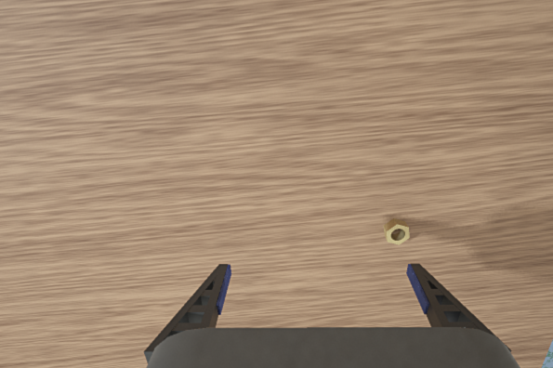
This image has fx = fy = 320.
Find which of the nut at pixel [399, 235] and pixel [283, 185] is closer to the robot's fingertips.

pixel [283, 185]

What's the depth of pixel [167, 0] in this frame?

roughly 16.7 cm

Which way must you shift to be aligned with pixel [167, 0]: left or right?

left

